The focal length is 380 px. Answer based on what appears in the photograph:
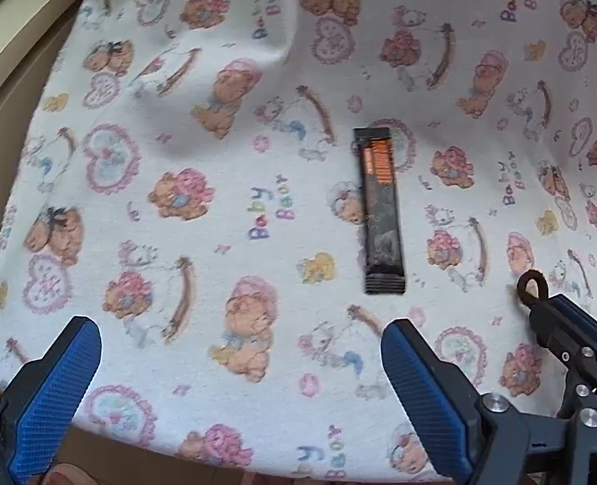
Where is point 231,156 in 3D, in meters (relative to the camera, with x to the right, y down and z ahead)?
(-0.037, -0.048, 0.206)

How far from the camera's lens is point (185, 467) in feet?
1.59

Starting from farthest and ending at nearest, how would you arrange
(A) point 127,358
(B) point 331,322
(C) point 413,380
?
1. (B) point 331,322
2. (A) point 127,358
3. (C) point 413,380

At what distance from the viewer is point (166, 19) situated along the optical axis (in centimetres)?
20.5

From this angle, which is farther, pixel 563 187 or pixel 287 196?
pixel 563 187

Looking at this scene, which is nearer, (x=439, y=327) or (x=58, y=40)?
(x=439, y=327)

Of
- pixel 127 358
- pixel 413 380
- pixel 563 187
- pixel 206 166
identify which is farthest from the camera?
pixel 563 187

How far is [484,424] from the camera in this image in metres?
0.07

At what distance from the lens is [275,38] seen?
188 millimetres

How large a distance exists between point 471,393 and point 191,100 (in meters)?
0.18

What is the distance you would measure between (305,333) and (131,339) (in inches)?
3.14

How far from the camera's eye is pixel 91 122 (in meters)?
0.20

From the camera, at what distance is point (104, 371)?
14.9 cm

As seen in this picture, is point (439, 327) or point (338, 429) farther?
point (439, 327)

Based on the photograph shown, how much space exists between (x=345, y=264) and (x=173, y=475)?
0.49 meters

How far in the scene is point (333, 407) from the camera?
0.16 metres

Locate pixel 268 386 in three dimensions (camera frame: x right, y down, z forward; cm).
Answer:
(-1.2, 6.4, 16.1)

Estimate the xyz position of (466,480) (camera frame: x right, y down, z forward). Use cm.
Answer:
(3.6, 4.8, 6.1)

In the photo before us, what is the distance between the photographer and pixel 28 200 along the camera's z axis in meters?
0.17

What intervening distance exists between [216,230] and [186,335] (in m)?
0.06

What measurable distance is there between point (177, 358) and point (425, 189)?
0.542 ft

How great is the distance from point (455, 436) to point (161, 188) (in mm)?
175

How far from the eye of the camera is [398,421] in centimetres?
16.3
